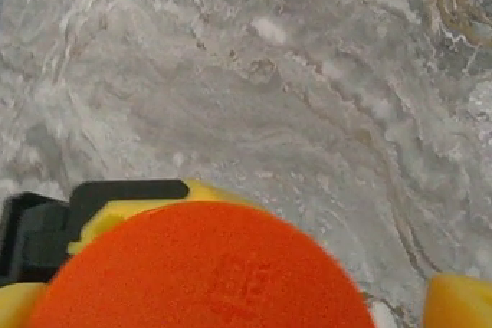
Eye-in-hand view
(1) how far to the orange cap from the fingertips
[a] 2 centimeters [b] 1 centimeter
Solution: [a]
